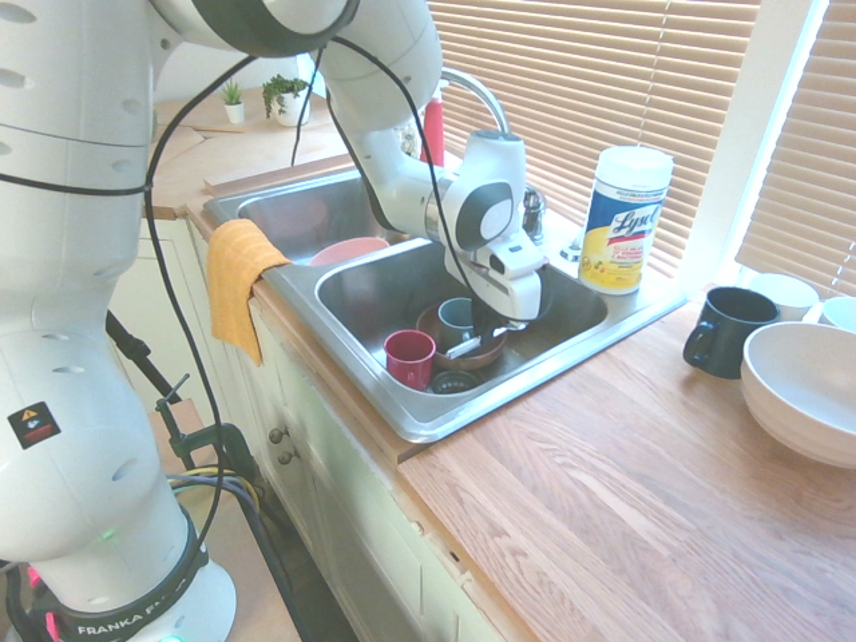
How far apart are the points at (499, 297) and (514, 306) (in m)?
0.038
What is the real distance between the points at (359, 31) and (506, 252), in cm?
38.6
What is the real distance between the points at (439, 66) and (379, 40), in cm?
7.6
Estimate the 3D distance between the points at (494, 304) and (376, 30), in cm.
45.9
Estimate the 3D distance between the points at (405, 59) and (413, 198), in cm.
23.0
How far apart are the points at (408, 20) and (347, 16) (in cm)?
11.4
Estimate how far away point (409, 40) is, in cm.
42.4
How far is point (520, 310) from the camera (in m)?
0.741
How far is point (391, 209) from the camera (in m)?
0.681
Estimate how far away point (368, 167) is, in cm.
63.4
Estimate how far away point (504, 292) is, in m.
0.765
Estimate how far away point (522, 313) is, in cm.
74.6
